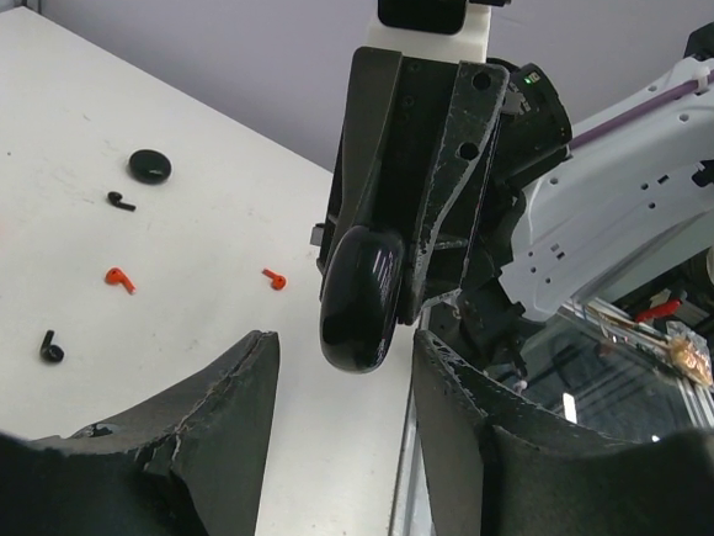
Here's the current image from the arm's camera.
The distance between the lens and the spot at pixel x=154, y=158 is 58.7cm.
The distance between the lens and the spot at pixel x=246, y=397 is 10.5cm.
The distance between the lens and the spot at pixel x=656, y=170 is 36.4cm.
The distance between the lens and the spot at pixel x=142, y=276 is 48.7cm.
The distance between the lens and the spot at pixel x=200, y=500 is 7.4cm.
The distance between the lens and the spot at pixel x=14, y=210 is 47.0cm.
